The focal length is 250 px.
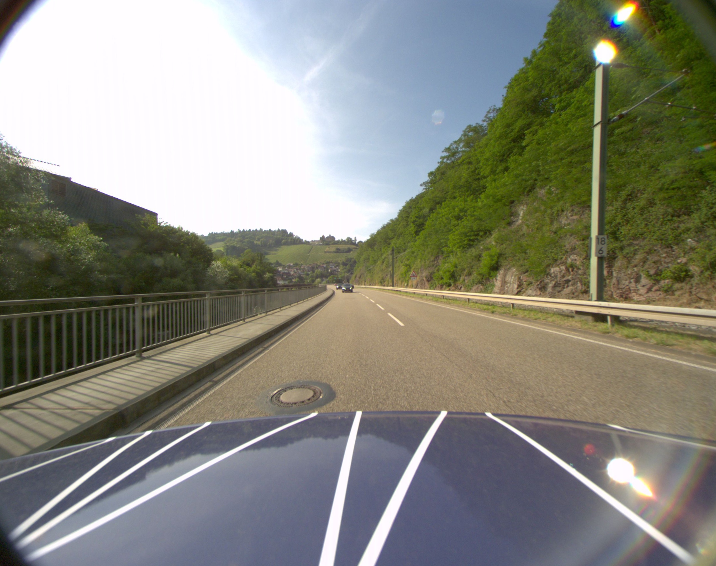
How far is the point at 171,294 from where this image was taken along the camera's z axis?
28.8 m

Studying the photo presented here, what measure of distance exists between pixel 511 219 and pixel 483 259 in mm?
5212

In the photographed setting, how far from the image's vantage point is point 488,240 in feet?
100

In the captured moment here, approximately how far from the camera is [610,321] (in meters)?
6.49

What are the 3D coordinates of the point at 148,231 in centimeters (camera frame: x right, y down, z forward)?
(-2899, -748, 3458)

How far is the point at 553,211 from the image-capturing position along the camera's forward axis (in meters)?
19.4

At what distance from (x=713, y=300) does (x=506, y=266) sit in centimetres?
1452

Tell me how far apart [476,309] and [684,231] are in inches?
349

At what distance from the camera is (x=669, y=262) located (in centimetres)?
1085

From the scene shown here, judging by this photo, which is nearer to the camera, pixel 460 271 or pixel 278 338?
pixel 278 338

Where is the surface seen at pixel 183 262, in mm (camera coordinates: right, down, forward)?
(-22637, -2920, 32266)

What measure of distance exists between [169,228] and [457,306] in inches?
1774

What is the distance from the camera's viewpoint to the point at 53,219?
15.6m

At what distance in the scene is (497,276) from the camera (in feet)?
81.6

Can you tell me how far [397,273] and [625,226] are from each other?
5998 cm

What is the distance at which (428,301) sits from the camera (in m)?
19.0

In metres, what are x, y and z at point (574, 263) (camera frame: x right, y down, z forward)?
(13.28, -1.35, 15.53)

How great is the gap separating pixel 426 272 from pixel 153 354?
1837 inches

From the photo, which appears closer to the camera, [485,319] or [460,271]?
[485,319]

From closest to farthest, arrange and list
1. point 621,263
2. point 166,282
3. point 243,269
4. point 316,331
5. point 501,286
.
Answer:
point 316,331, point 621,263, point 501,286, point 166,282, point 243,269

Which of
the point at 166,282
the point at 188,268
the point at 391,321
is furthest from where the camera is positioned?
the point at 188,268

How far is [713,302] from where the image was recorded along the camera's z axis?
922 centimetres
